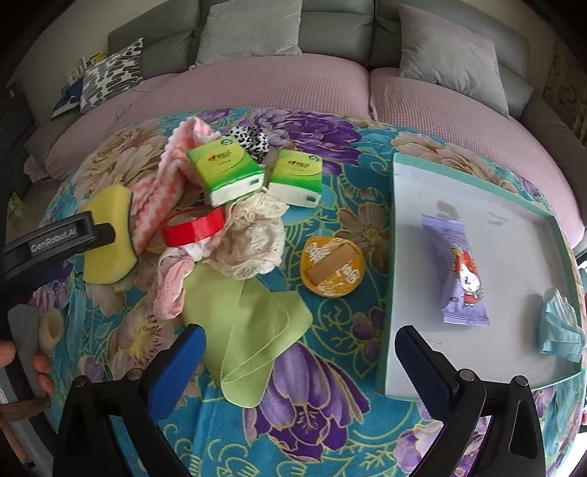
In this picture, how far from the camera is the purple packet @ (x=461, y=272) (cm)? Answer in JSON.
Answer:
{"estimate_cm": 13.8}
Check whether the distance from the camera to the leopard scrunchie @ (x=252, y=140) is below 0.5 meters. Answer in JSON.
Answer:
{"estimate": true}
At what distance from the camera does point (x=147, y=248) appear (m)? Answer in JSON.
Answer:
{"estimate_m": 0.203}
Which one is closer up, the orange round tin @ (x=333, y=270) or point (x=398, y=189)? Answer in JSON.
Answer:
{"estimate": "orange round tin @ (x=333, y=270)"}
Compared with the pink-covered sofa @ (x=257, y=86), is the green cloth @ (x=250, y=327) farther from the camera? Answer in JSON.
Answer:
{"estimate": false}
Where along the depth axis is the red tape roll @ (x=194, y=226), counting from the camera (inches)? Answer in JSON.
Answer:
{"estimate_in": 5.9}
